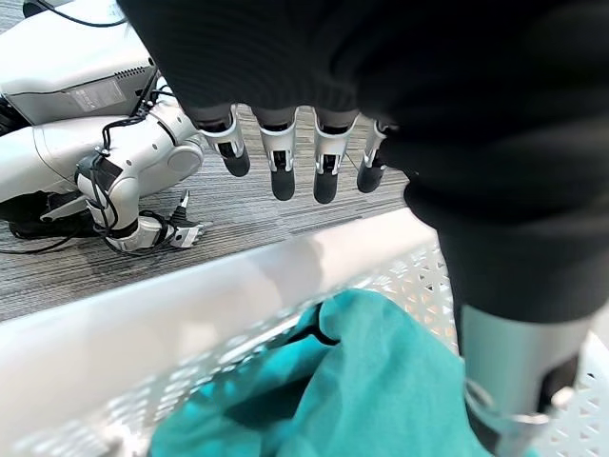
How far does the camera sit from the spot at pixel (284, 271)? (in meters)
0.118
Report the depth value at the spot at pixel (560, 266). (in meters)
0.053
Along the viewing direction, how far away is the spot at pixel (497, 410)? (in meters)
0.072
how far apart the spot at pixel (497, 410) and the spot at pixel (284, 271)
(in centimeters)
7.9
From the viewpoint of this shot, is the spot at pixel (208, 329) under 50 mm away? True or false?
false
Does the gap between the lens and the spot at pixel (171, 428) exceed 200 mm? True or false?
false
